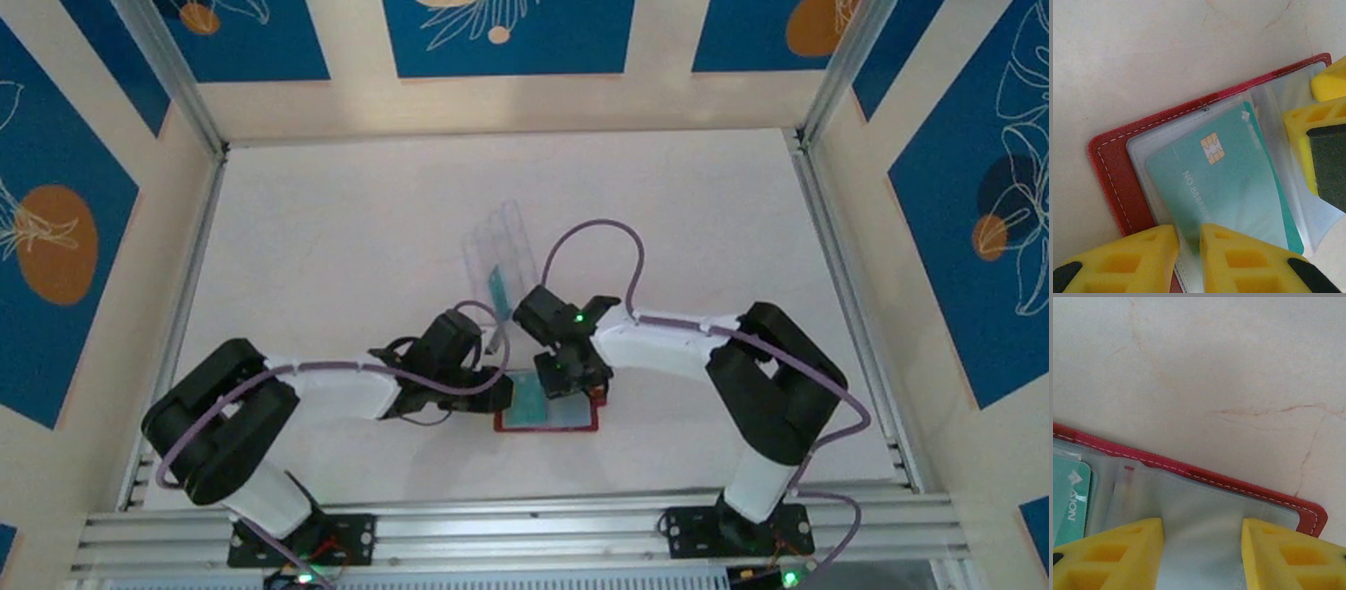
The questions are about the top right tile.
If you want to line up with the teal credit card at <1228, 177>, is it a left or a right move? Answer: Right.
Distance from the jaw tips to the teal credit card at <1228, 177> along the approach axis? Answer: About 0.016 m.
